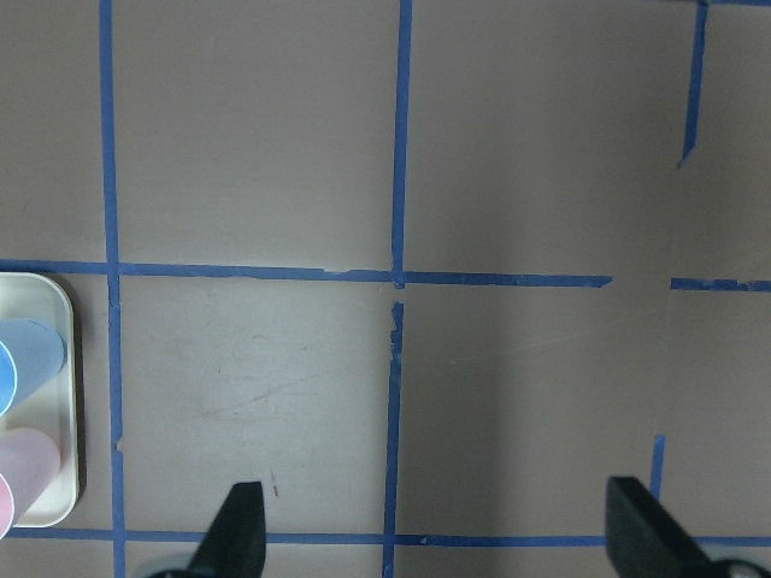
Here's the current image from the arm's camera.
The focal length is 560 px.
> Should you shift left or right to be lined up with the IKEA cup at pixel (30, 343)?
Left.
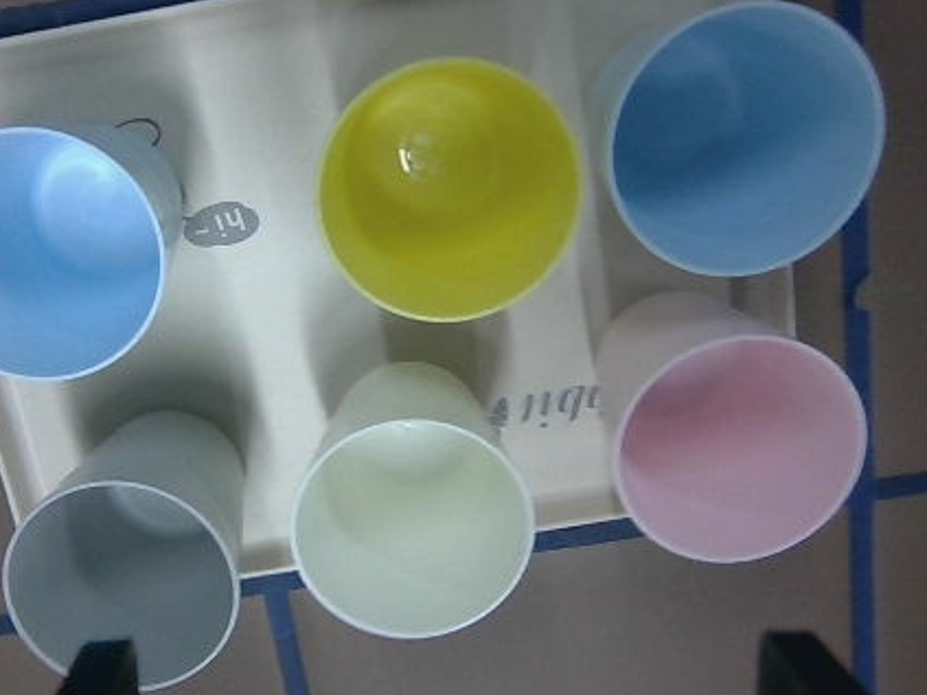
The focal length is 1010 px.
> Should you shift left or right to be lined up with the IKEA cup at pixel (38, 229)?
Left.
